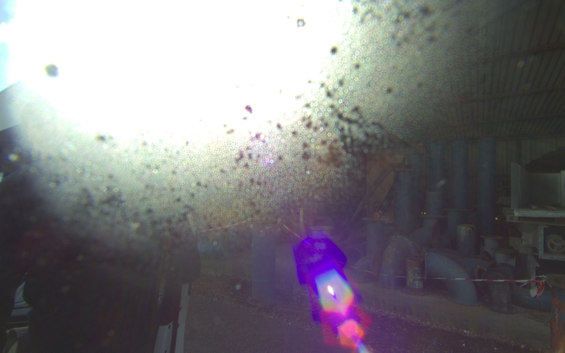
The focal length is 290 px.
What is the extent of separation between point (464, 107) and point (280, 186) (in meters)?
10.2

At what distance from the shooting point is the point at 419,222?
22.2 feet

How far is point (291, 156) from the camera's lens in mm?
18267

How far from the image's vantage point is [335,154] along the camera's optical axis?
19.6m

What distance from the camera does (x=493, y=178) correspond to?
5.91 m

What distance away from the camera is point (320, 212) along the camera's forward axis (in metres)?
10.9

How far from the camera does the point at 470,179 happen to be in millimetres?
6352

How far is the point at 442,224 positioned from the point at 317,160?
14.0m

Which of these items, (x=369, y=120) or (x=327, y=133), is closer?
(x=369, y=120)

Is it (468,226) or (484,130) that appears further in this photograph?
(484,130)

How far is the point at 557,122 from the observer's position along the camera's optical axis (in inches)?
486

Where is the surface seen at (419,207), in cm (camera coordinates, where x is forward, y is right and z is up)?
(676, 318, -69)

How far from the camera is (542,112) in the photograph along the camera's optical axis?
37.6ft

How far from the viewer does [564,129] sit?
12983mm

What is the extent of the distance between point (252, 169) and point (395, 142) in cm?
843

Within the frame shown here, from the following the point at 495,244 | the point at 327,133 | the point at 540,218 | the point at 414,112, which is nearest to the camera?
the point at 540,218

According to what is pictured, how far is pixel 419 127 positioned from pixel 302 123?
5258 mm

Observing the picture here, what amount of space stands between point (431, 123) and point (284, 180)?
8674mm

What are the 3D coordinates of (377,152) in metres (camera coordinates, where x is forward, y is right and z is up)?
(18.04, 5.88, 1.45)

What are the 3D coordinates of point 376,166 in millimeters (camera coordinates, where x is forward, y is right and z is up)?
(11552, 3722, 385)

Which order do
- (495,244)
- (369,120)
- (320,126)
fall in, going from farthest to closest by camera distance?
(320,126) > (369,120) > (495,244)

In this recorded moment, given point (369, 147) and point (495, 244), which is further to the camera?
point (369, 147)

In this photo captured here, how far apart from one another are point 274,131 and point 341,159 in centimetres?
525
